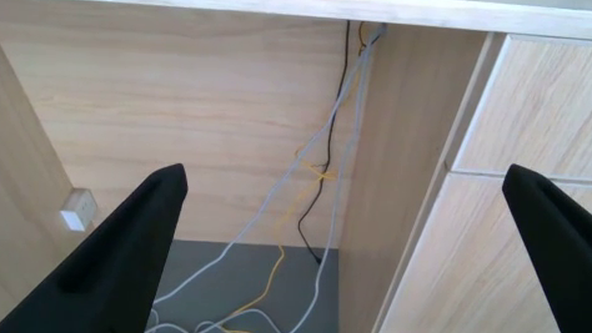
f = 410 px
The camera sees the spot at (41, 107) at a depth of ninety-four centimetres.
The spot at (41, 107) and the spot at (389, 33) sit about seventy-seven centimetres from each other.
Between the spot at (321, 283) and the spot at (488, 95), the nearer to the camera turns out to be the spot at (488, 95).
